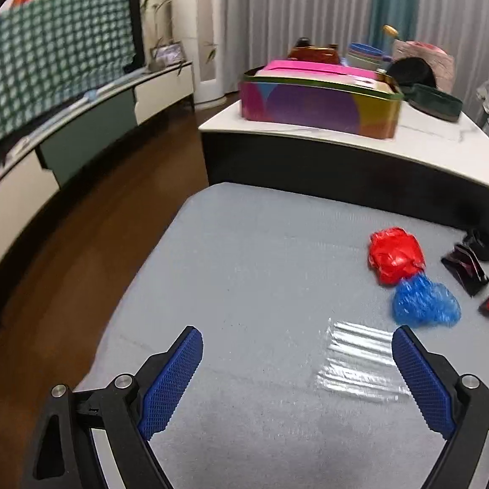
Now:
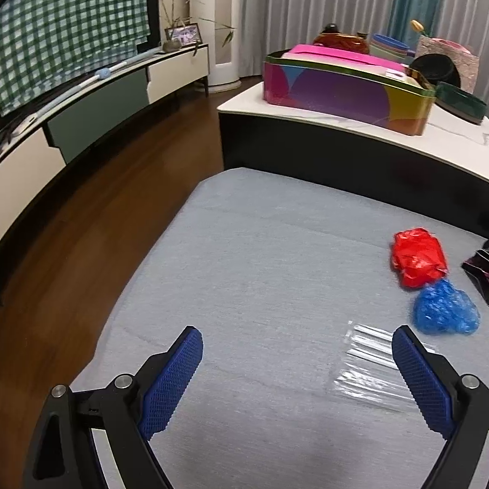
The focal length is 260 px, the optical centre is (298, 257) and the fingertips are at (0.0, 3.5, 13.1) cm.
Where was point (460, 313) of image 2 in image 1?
[439, 305]
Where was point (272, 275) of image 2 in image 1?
[256, 281]
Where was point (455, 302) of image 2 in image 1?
[433, 294]
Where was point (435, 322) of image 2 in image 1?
[413, 314]
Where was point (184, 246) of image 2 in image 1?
[174, 259]
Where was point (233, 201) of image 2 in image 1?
[218, 215]
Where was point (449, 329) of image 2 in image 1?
[429, 321]
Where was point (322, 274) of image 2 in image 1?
[301, 276]
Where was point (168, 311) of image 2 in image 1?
[162, 318]
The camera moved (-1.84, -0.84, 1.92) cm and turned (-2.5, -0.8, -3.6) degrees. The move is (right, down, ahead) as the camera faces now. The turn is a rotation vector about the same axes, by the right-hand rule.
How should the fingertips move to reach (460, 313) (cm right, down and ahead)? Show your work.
Match in image 1: (439, 305)
Lens distortion: too large to triangulate
Depth by eye ≈ 23.8 cm
Right of the camera ≈ 17.6 cm
Down from the camera ≈ 6.1 cm
Offset = (right, down, depth) − fingertips = (17.6, 6.1, 23.8) − (0.0, 3.5, 13.1) = (17.6, 2.6, 10.7) cm
Between the fingers? no
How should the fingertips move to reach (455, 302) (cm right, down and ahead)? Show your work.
Match in image 1: (433, 294)
Lens distortion: too large to triangulate
Depth by eye ≈ 24.1 cm
Right of the camera ≈ 17.0 cm
Down from the camera ≈ 4.8 cm
Offset = (right, down, depth) − fingertips = (17.0, 4.8, 24.1) − (0.0, 3.5, 13.1) = (17.0, 1.3, 11.0) cm
Between the fingers? no
